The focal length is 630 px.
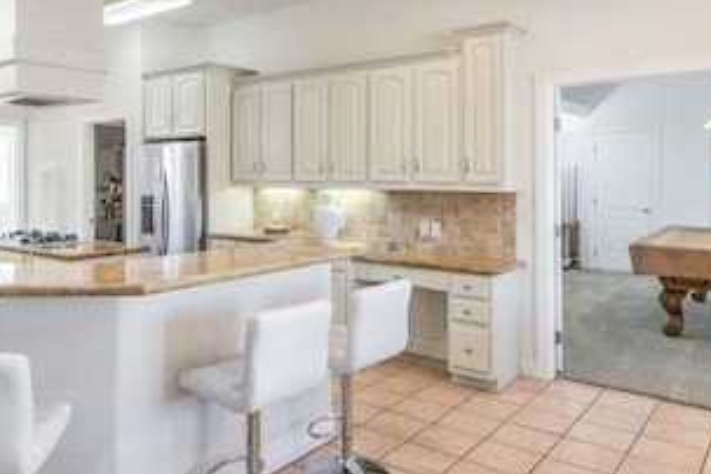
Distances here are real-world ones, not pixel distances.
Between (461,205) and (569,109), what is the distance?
19.3 feet

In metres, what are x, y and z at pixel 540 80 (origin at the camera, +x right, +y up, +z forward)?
(1.27, 1.13, 4.69)

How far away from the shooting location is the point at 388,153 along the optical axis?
5.02 metres

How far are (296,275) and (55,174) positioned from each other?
5.01 m

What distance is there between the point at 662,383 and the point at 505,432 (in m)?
1.61

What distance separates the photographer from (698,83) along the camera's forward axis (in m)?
9.78

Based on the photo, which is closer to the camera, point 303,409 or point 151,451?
point 151,451

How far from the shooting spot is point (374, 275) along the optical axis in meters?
4.96

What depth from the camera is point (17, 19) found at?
385 cm

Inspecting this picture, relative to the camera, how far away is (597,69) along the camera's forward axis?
4.51m

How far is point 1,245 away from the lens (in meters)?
5.02

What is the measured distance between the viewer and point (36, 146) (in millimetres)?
7220

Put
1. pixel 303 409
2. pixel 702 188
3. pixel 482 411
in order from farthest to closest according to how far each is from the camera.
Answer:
pixel 702 188 > pixel 482 411 > pixel 303 409

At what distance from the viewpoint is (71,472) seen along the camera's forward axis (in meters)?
2.31

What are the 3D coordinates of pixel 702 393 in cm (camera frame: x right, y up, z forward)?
(224, -101, 473)

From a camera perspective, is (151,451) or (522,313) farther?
(522,313)

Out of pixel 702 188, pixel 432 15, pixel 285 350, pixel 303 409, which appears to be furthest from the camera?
pixel 702 188

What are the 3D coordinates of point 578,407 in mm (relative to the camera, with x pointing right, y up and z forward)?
(1356, -1057, 4370)

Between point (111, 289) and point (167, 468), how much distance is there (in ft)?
3.03

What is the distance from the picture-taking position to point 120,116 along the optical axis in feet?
20.5

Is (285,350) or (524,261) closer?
(285,350)

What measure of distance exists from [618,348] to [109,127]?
17.8 ft

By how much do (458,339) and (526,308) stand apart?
63cm
